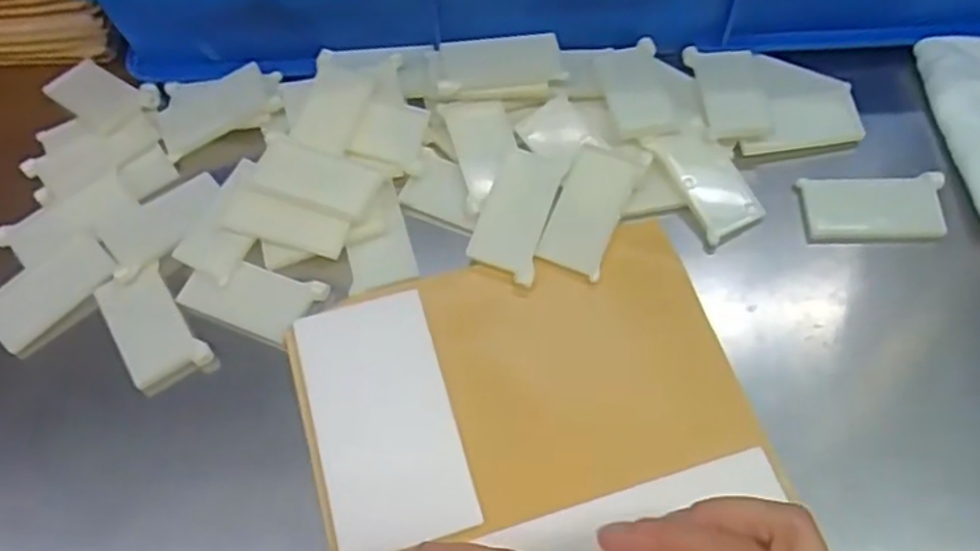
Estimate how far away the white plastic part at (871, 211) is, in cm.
43.6
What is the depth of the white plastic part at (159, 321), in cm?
42.6
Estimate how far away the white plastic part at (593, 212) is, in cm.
43.7
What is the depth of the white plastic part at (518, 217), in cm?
43.8
